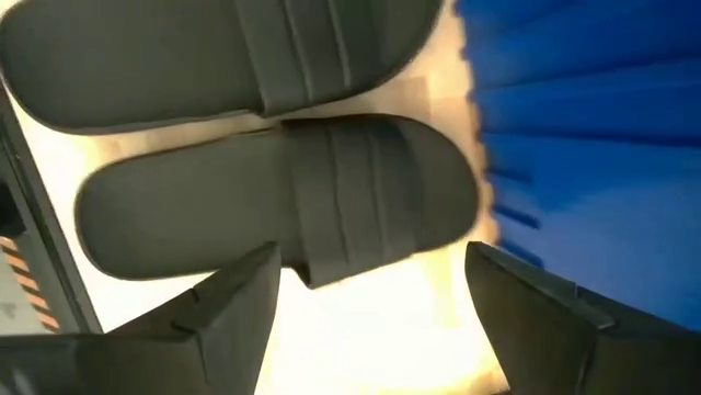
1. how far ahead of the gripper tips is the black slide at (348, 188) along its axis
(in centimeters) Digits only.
11.9
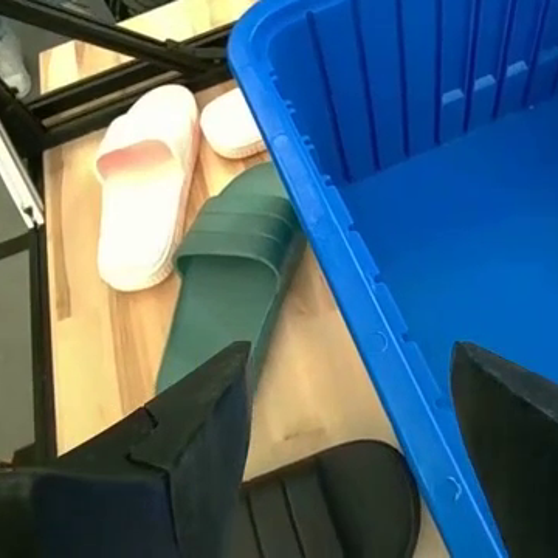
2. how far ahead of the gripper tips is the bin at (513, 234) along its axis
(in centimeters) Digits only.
33.5
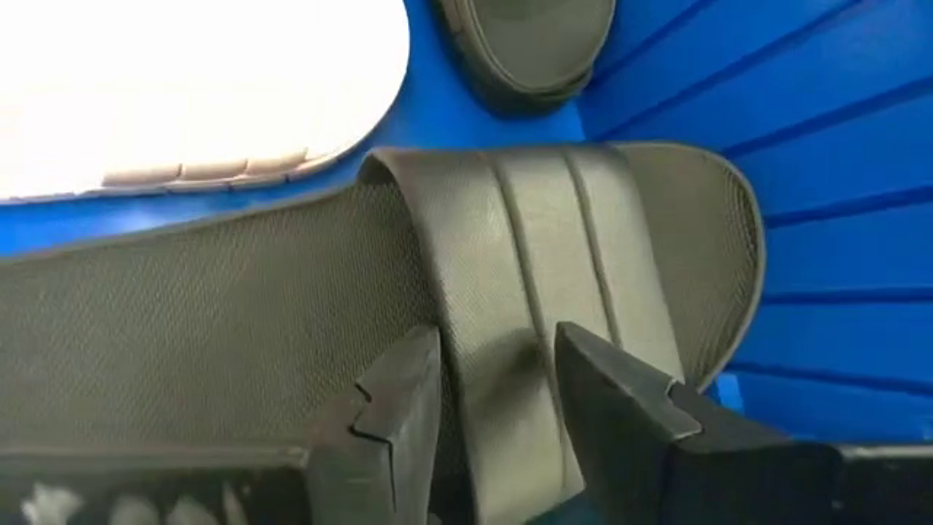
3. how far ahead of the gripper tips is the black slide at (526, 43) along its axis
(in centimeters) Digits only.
14.1
